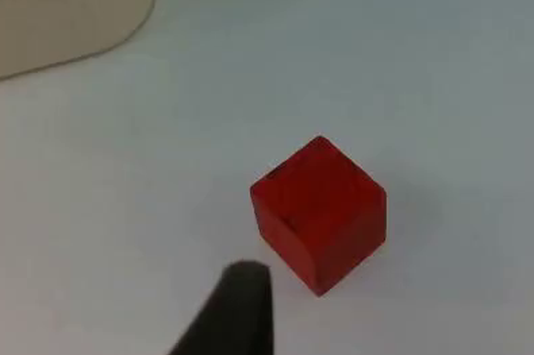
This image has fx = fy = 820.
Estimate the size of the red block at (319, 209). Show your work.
Real size ~ 6.6 cm
Edges: (281, 165), (363, 260)
Apparent size = sqrt((363 - 281)**2 + (260 - 165)**2) = 125 px
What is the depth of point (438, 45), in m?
0.532
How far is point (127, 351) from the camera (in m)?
0.409
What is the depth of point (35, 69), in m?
0.547
